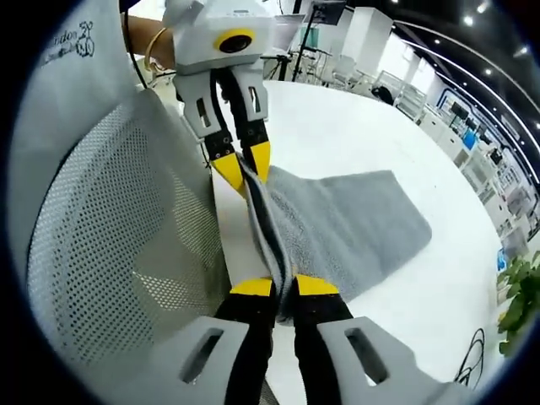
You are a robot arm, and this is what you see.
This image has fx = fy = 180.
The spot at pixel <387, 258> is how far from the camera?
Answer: 222 mm.
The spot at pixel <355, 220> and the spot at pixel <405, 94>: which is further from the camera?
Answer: The spot at pixel <405, 94>.
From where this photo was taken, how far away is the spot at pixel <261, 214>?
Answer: 142 mm.
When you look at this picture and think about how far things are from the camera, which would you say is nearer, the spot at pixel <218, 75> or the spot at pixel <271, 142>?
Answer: The spot at pixel <218, 75>.
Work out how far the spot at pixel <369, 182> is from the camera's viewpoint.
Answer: 322 mm.
